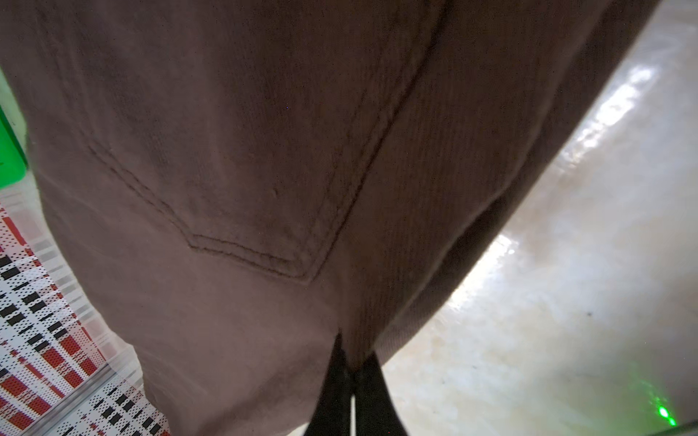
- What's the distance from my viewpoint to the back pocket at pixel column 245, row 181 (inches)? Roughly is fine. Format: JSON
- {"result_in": 4}
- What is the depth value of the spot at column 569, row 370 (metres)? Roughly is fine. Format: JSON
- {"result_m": 0.10}
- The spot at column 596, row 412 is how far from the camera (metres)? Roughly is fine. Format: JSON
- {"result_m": 0.11}
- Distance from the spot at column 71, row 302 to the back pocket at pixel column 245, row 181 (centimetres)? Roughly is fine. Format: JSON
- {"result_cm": 67}
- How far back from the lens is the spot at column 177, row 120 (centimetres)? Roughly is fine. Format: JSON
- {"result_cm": 10}
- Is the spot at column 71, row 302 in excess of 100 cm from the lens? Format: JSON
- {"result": false}
